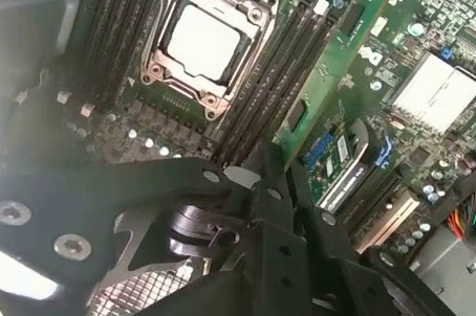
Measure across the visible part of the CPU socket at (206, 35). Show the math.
Actual size ~ 7.6 cm
Edges: (159, 8), (254, 63)
Size in pixels = sqrt((254 - 159)**2 + (63 - 8)**2) = 110 px
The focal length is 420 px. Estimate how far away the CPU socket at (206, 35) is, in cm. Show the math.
Depth = focal length * actual size / size in pixels = 420 * 7.6 / 110 = 29.0 cm
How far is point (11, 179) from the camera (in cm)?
8.1
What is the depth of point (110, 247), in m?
0.079
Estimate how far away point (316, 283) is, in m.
0.111
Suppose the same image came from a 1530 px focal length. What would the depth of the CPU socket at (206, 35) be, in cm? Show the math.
Depth = focal length * actual size / size in pixels = 1530 * 7.6 / 110 = 105.7 cm
